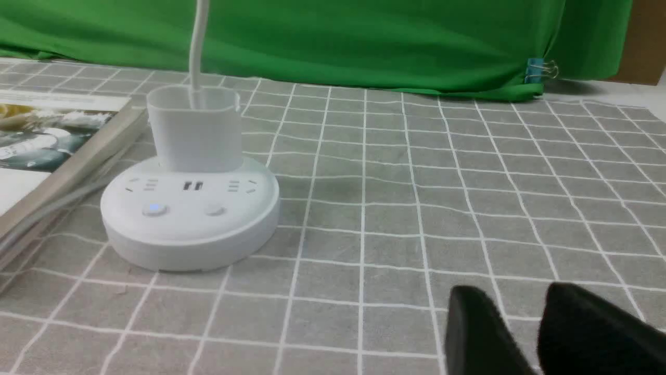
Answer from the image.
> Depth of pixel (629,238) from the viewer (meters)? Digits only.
0.416
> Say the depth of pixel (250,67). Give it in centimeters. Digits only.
66.0
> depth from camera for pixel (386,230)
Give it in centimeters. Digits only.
39.7
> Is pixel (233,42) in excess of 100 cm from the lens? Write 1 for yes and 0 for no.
0
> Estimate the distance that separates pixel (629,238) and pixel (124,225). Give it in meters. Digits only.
0.414
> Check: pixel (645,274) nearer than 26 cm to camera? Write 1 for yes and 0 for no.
0
